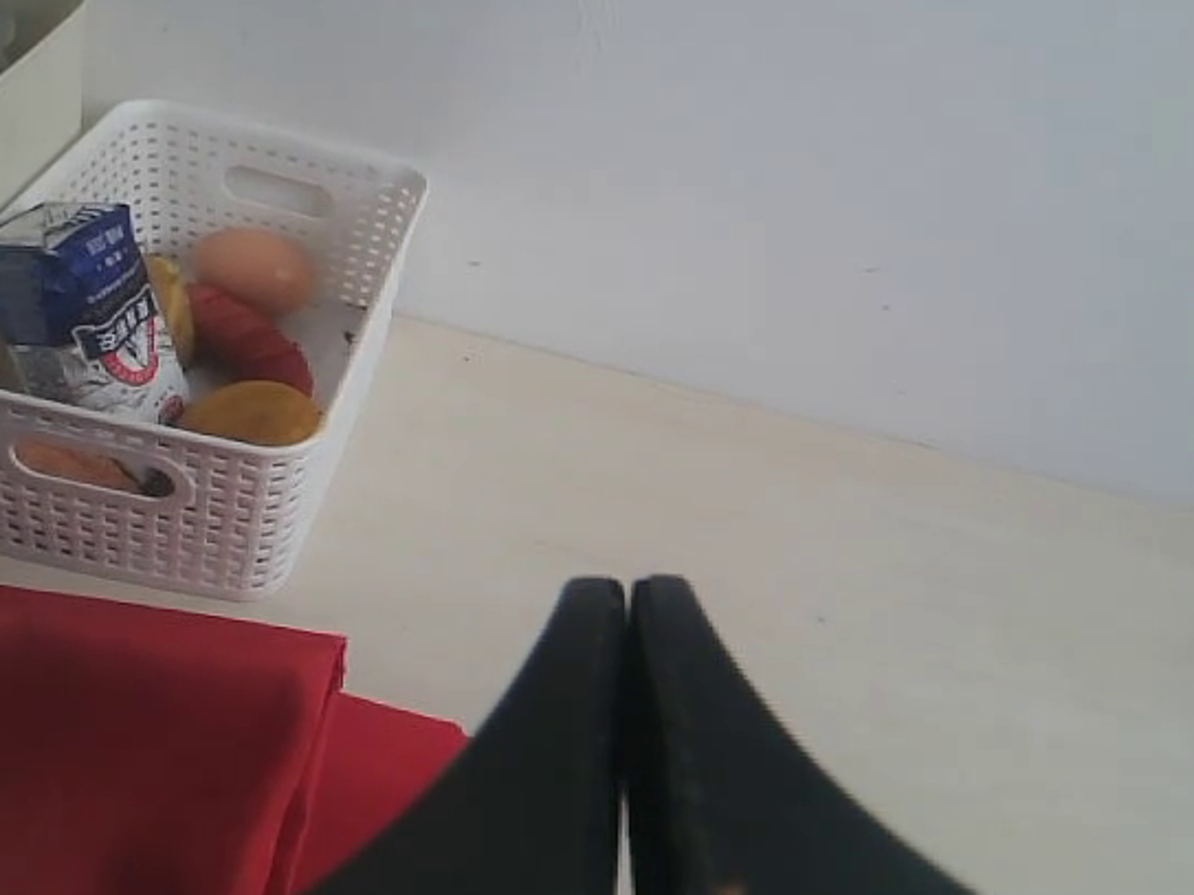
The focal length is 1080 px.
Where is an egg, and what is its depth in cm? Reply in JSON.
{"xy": [260, 267], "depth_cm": 53.0}
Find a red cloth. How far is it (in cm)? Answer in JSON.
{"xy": [124, 755], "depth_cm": 34.6}
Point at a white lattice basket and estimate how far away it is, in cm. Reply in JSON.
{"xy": [225, 535], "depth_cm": 39.1}
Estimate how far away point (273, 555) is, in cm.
40.6
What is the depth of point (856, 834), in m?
0.071
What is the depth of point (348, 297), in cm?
56.6
